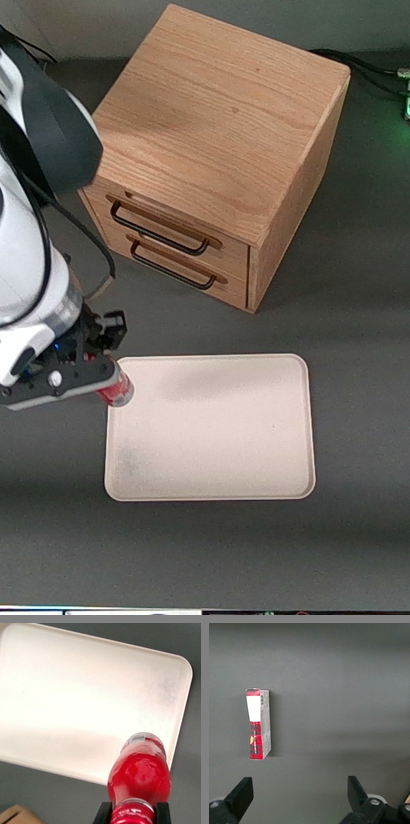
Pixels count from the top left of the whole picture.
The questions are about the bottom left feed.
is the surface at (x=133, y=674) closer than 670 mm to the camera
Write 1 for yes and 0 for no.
1
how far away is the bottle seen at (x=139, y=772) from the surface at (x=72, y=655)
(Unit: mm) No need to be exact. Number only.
367
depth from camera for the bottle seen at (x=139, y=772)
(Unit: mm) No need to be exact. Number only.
178
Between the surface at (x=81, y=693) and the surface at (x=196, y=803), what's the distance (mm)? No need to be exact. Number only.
312
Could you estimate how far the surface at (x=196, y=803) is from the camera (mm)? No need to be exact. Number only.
466
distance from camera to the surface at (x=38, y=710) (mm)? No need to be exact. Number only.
517
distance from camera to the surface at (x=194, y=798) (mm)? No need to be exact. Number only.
466
